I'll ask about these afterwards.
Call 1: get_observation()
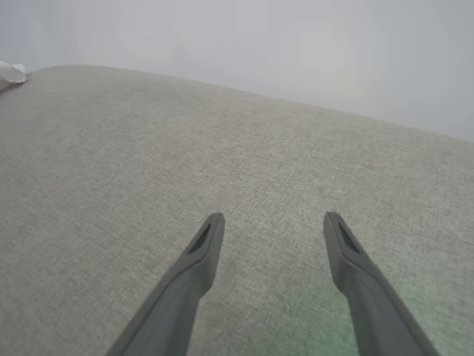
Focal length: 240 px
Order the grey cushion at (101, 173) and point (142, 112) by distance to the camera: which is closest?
the grey cushion at (101, 173)
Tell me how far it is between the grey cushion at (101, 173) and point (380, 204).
about 8.1 inches
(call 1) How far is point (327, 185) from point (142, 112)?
about 8.3 inches
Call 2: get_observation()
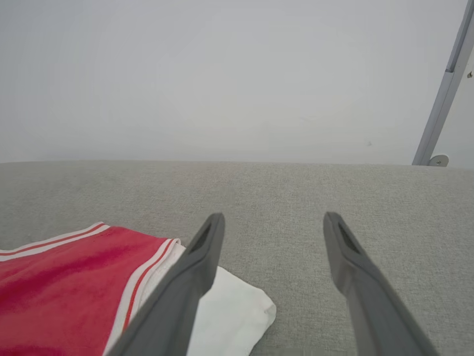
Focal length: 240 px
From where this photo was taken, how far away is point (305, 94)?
about 18.3 inches
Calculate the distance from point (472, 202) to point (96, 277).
about 17.0 inches
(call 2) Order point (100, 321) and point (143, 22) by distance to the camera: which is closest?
point (100, 321)
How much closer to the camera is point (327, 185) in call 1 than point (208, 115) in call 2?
14.4 inches
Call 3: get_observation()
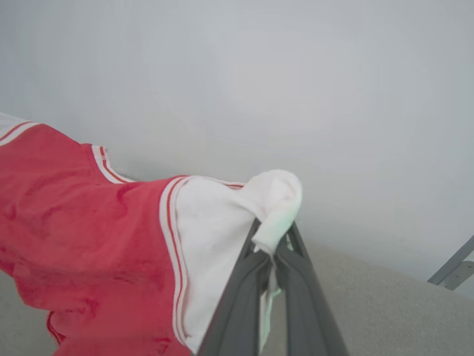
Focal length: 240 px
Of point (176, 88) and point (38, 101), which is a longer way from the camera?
point (38, 101)
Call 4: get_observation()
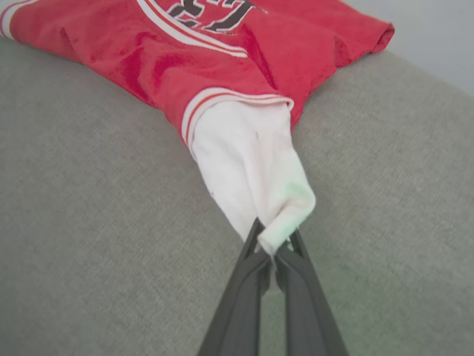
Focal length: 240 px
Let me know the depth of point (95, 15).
about 9.0 inches
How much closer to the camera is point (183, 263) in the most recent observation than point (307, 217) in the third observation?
18.1 inches
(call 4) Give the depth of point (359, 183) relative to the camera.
about 7.1 inches
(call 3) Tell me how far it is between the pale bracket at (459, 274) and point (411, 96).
about 21.0 inches
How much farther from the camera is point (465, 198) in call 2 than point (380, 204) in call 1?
5.0 inches
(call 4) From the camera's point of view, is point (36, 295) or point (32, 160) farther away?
point (32, 160)
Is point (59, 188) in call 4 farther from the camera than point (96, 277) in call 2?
no
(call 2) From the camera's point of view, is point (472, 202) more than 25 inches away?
no
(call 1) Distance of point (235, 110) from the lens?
about 10.6 inches
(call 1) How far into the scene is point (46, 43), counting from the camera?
about 30.8 inches
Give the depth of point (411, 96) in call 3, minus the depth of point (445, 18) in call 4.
2.4 inches
